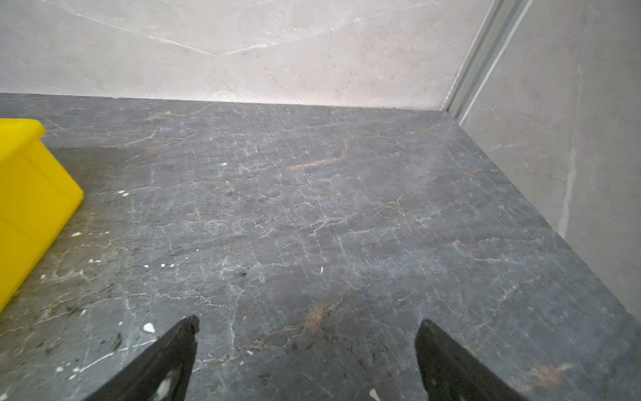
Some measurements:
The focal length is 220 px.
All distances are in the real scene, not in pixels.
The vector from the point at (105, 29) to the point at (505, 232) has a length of 59.3 cm.
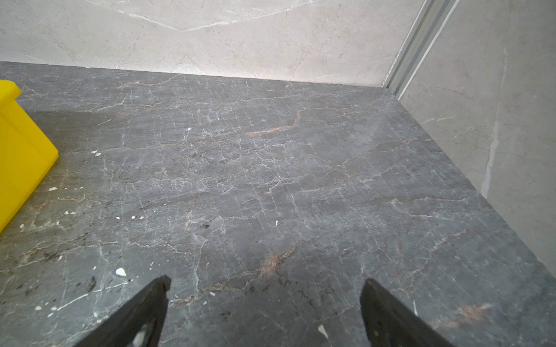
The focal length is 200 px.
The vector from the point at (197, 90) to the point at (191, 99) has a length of 2.9 cm.
